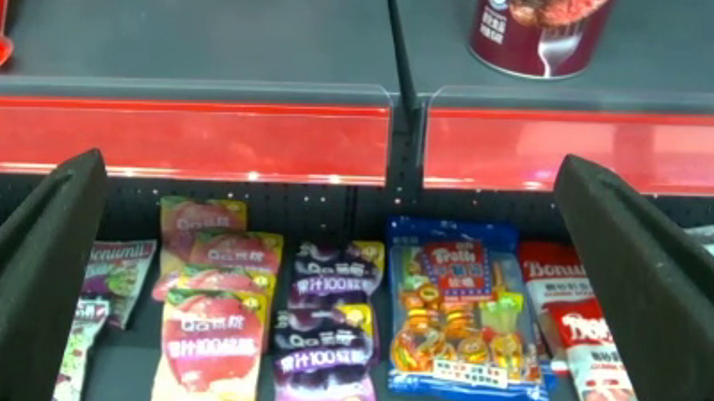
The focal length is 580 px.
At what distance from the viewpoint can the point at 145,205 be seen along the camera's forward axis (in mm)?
733

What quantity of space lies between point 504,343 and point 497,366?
1.08 inches

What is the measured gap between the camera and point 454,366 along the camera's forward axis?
597 mm

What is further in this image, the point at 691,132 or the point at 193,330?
the point at 193,330

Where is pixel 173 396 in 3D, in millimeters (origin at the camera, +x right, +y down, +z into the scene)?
(-178, 190, 553)

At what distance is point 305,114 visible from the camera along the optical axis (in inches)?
11.23

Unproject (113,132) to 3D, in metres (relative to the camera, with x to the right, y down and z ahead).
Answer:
(-0.122, -0.034, 0.283)

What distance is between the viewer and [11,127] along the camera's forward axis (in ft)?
0.915

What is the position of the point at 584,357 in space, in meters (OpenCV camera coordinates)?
(0.227, 0.159, 0.624)

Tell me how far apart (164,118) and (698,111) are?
0.844 ft

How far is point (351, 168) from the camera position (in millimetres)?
295

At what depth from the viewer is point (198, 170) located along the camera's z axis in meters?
0.290

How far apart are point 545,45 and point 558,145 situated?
0.049 m

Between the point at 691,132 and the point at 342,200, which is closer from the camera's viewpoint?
the point at 691,132

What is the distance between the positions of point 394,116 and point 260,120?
65 millimetres

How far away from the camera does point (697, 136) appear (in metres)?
0.302

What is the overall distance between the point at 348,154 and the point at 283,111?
3.8 centimetres

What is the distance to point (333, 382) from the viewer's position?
57.6 centimetres

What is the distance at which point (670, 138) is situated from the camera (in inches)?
11.86

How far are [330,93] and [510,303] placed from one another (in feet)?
1.426
